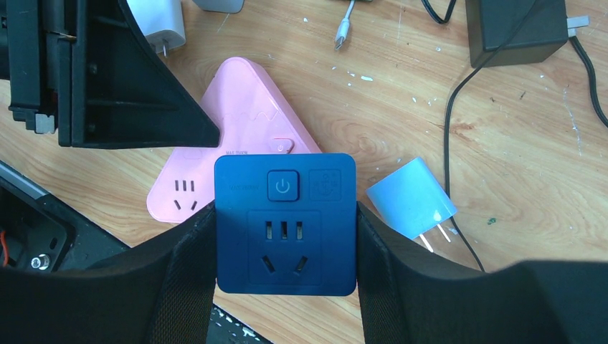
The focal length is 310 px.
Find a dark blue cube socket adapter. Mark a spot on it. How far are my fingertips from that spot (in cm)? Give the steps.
Where the fingertips would meet: pixel (288, 210), depth ≈ 14.9 cm
Dark blue cube socket adapter: pixel (285, 195), depth ≈ 12.3 cm
Ahead = object depth − fingertip depth = 12.3 − 14.9 = -2.6 cm
Right of the fingertips ≈ 0.0 cm
Down from the fingertips ≈ -1.0 cm
Straight-line distance = √(ahead² + right² + down²) = √((-2.6)² + 0.0² + (-1.0)²) = 2.8 cm
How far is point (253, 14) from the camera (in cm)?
25.6
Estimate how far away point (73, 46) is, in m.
0.136
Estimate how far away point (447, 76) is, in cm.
21.9
